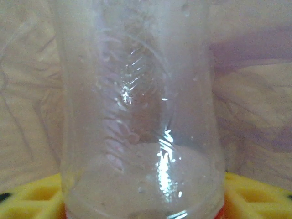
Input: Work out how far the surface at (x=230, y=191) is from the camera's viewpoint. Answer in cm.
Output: 6.9 cm from the camera.
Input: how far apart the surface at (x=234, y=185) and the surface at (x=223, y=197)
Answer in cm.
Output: 0.8 cm or so.
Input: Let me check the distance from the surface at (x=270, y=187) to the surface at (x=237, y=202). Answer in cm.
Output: Roughly 1.6 cm.
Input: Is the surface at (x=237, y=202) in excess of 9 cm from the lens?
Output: No
